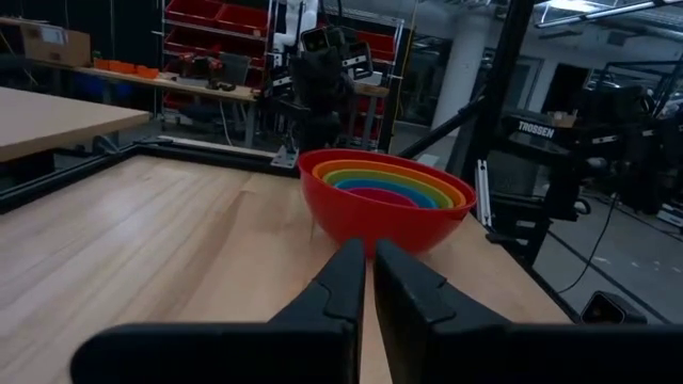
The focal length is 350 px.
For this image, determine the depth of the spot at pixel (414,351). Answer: Roughly 7.0 centimetres.
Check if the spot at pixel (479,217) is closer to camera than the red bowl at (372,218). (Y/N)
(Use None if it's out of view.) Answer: N
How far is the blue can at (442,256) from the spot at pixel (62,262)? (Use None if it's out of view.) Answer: None
